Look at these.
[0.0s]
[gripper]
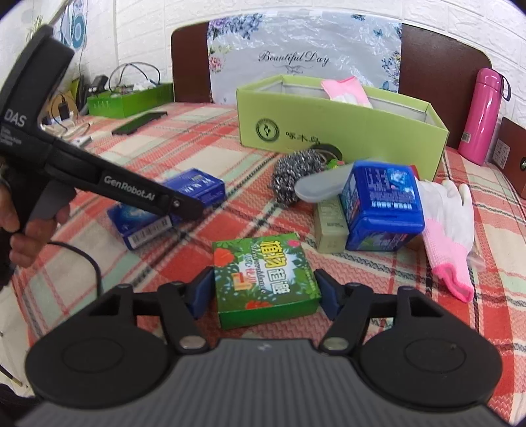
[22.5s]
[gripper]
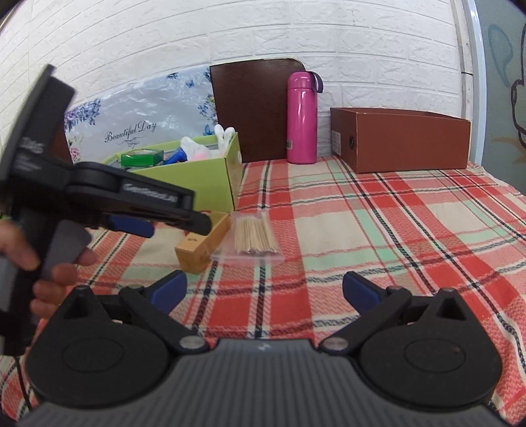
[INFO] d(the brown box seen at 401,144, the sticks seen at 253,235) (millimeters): 317
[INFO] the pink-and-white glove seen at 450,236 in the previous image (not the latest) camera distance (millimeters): 172
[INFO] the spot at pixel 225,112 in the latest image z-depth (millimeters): 525
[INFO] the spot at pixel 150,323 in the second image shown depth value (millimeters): 62
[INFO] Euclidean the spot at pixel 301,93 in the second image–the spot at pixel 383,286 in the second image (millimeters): 401
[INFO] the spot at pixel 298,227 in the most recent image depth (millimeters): 302
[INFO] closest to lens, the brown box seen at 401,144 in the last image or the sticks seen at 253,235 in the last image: sticks
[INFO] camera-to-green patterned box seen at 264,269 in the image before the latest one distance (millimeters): 131
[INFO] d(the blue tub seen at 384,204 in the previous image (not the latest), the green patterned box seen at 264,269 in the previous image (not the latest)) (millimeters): 95
